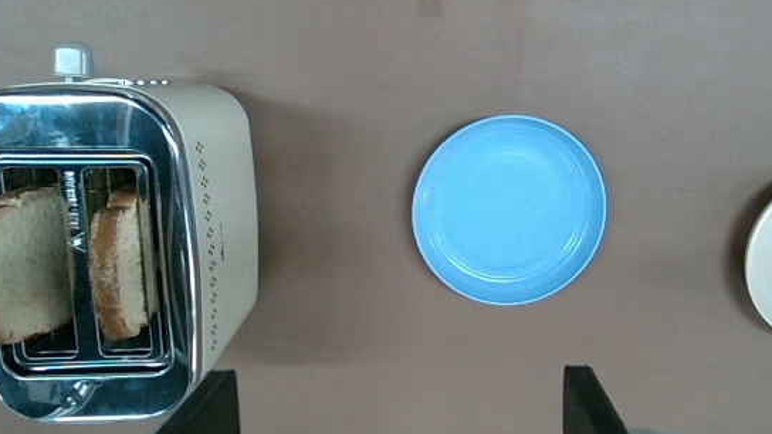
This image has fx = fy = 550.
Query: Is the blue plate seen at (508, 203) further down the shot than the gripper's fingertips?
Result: no
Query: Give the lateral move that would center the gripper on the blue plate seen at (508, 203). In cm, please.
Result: right by 8.2 cm
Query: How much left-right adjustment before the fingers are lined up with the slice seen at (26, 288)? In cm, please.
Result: left by 27.0 cm
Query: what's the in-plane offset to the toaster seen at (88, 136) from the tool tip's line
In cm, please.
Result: left by 22.5 cm; up by 6.7 cm
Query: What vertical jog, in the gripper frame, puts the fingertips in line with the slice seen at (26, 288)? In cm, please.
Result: down by 3.6 cm
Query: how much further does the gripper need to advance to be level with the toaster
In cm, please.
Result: 20.8 cm
